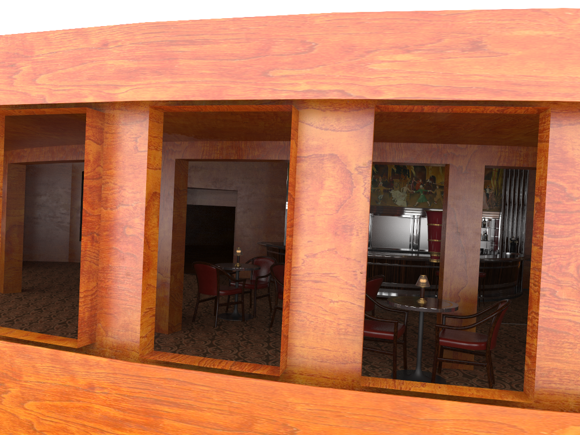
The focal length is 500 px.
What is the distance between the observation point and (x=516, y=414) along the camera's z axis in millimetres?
2405

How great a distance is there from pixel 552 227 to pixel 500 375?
2.84 m

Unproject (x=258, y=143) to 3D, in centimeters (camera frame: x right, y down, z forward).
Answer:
(-34, -88, 545)

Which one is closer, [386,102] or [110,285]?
[386,102]

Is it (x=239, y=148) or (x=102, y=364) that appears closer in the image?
(x=102, y=364)

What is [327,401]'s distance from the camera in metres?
2.56

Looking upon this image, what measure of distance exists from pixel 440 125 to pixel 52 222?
36.3 ft

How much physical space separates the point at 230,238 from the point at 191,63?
2525cm

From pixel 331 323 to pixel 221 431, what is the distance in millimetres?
829

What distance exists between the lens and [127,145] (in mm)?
3078

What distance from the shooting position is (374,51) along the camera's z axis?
249 cm

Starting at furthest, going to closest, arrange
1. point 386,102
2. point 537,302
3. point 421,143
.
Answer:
point 421,143, point 386,102, point 537,302

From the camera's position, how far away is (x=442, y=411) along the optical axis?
246cm

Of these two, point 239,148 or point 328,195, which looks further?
point 239,148

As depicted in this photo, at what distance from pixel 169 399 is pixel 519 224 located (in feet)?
45.0

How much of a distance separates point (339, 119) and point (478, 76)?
2.39 ft

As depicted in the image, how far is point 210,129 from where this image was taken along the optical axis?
15.9ft

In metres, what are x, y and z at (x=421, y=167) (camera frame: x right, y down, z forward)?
(3.79, -1.65, 14.52)

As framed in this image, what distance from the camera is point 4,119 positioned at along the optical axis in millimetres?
3406

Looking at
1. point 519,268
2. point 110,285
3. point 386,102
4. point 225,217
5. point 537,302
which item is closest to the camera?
point 537,302

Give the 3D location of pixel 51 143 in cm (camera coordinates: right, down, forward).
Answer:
(-314, -107, 662)

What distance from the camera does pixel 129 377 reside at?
2.83m

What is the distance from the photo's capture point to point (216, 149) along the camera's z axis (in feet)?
18.5
